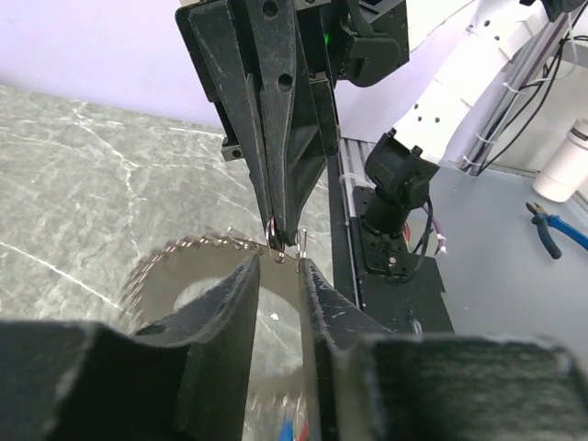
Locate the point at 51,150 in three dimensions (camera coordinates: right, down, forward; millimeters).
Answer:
(-382, -115, 564)

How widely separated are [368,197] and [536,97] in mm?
401

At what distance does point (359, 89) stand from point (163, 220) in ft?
1.545

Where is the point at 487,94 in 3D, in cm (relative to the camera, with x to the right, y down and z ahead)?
(38.4, -25.4, 70.3)

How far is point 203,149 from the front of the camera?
65.5cm

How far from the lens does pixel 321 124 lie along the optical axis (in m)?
0.217

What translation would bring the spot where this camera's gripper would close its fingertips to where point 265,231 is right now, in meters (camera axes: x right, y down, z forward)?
(-0.008, -0.014, 0.026)

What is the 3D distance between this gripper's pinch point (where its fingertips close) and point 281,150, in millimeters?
60

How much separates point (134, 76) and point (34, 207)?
37.0cm

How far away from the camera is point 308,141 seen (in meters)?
0.206

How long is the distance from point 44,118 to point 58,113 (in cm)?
2.9

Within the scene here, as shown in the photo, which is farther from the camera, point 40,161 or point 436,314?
point 40,161

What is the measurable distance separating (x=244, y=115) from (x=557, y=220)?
27.98 inches

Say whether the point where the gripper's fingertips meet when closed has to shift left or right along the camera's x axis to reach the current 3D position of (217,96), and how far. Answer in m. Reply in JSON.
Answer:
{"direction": "left", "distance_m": 0.037}

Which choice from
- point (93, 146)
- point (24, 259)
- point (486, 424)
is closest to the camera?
point (486, 424)

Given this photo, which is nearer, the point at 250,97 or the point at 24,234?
the point at 250,97

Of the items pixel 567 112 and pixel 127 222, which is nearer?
pixel 127 222

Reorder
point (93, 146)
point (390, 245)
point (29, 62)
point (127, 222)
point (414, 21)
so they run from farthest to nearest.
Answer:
point (29, 62) > point (93, 146) > point (390, 245) > point (127, 222) > point (414, 21)

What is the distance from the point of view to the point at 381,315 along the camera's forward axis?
44.3 cm

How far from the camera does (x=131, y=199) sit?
1.688ft

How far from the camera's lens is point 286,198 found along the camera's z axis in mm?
175

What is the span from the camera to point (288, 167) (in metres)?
0.185

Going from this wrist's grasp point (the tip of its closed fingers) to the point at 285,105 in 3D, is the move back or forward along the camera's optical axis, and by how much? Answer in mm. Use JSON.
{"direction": "forward", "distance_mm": 27}

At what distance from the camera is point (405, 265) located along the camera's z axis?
0.508 meters

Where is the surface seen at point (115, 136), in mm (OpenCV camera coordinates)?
(-312, -152, 629)

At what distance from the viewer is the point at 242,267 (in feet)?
0.423

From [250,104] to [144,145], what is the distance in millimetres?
511
